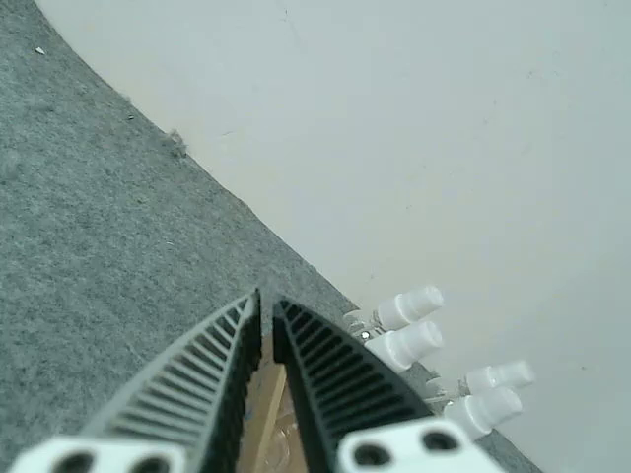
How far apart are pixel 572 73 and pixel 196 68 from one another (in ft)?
1.202

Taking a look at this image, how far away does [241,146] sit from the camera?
1.623 feet

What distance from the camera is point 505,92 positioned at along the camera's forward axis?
16.40 inches

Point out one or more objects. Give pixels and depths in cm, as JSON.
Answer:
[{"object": "pale wall", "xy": [394, 117], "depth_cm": 44.1}]

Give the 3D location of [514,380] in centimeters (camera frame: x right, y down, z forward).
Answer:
(13.9, 9.5, 30.7)

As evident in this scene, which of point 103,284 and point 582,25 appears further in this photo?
point 582,25

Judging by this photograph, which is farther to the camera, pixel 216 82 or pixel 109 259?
pixel 216 82

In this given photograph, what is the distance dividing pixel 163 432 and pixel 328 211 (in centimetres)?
41.7

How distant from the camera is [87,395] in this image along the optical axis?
0.222 meters

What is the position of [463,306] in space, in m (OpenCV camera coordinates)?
(0.169, 0.072, 0.496)

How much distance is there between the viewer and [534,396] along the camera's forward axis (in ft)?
1.707

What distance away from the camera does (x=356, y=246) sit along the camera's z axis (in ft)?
1.637

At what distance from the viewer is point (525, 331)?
0.489 meters

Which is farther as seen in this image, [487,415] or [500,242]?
[500,242]

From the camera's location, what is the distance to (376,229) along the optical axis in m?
0.485

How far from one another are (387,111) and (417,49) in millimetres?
61

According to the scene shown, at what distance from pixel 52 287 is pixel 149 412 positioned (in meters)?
0.197

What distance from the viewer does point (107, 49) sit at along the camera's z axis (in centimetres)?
48.7
